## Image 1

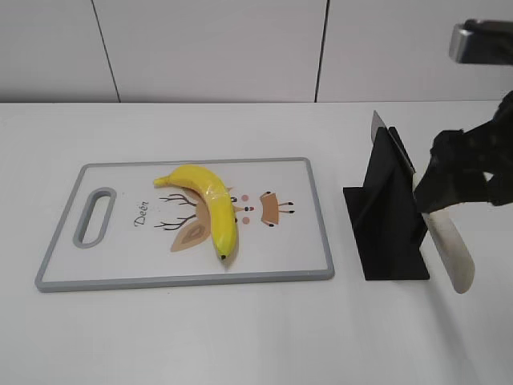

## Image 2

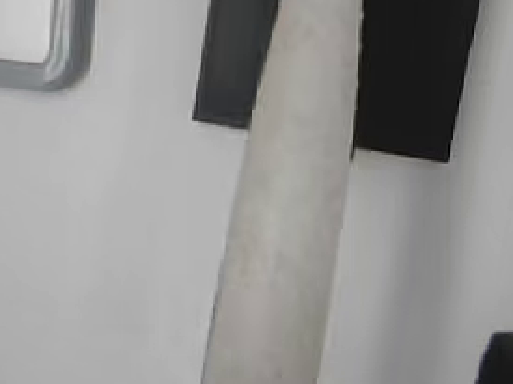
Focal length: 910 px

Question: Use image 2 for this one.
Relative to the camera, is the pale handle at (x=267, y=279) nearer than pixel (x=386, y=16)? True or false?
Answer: true

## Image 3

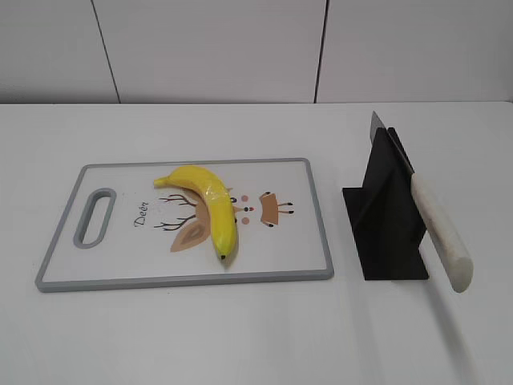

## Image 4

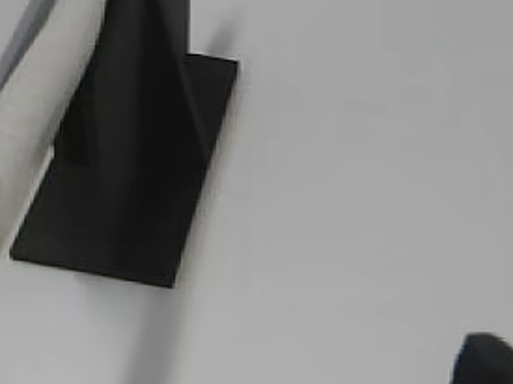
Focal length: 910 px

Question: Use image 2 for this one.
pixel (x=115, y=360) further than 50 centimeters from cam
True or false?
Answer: false

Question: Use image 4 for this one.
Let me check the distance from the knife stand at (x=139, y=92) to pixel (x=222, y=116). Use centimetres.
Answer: 9.0

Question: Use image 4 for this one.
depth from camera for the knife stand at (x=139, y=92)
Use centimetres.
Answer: 40.8

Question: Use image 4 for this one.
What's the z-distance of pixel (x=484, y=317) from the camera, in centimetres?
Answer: 42.1

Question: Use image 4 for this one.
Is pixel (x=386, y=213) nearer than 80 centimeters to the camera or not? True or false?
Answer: true

